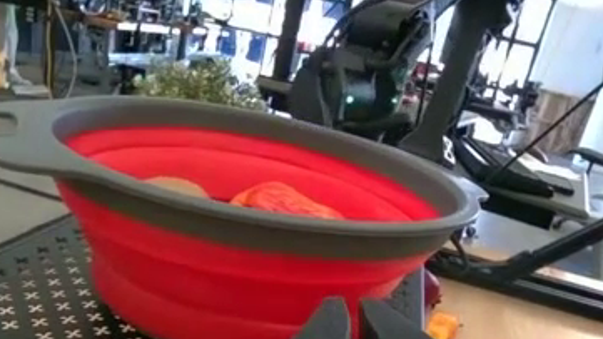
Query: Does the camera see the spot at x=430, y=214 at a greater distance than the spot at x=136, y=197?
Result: yes
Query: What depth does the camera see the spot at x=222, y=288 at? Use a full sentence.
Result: From the lens, the spot at x=222, y=288 is about 0.184 m away.
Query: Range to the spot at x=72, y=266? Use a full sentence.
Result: The spot at x=72, y=266 has a depth from the camera of 0.273 m.
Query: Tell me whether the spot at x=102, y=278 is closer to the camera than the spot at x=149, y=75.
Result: yes
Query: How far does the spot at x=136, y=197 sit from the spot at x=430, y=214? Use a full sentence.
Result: The actual distance between the spot at x=430, y=214 and the spot at x=136, y=197 is close to 0.159 m.
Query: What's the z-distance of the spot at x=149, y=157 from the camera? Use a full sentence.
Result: In camera coordinates, the spot at x=149, y=157 has a depth of 0.311 m.
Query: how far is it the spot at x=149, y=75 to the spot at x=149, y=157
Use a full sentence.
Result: The segment joining the spot at x=149, y=75 and the spot at x=149, y=157 has a length of 0.350 m.
